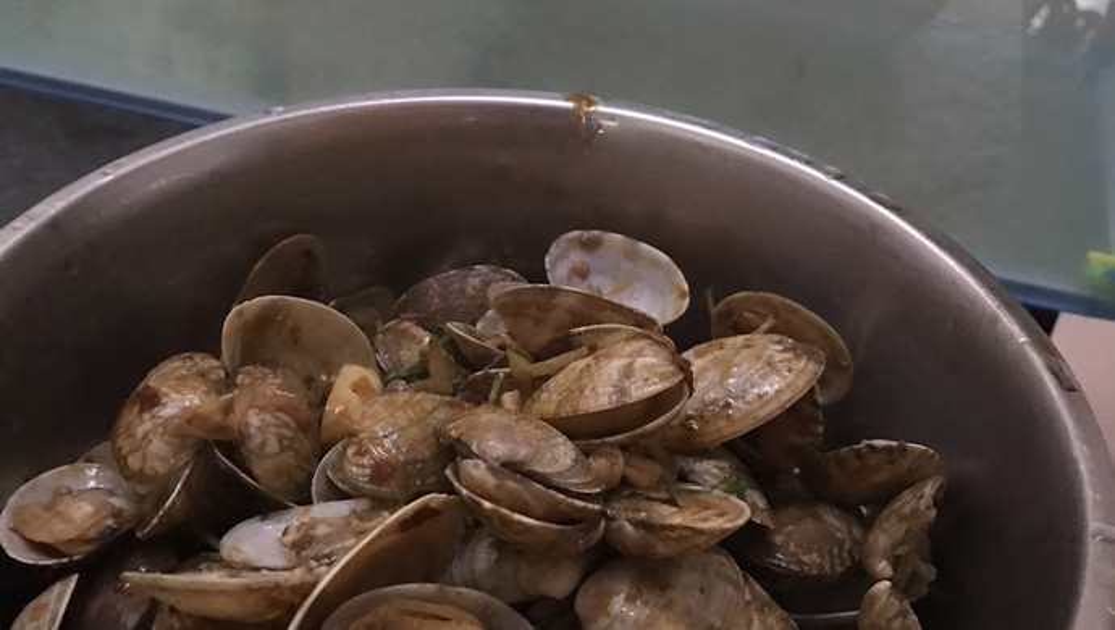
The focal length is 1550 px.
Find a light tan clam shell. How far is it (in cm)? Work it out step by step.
Location: (228, 592)
Endpoints: (120, 579), (307, 593)
Size in pixels = sqrt((307 - 120)^2 + (593 - 579)^2) = 188 px
True size: about 3.7 cm
Distance from the camera = focal length * true size / size in pixels = 1550 * 3.7 / 188 = 30.5 cm
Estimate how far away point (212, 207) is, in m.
0.39
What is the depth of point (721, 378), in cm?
35.0
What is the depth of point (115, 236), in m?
0.37
